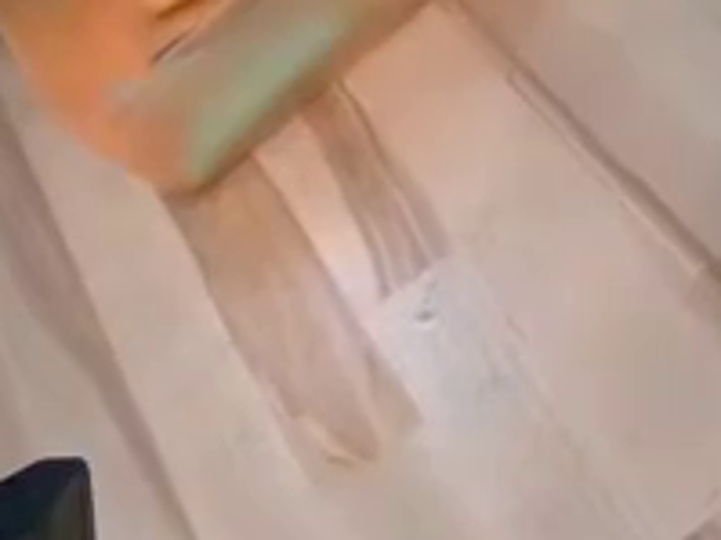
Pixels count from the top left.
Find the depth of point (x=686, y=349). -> 0.352 m
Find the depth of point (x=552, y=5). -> 0.437 m
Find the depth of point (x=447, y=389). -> 0.382 m
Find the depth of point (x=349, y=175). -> 0.442 m
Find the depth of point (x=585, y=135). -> 0.404 m
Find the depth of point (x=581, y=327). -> 0.371 m
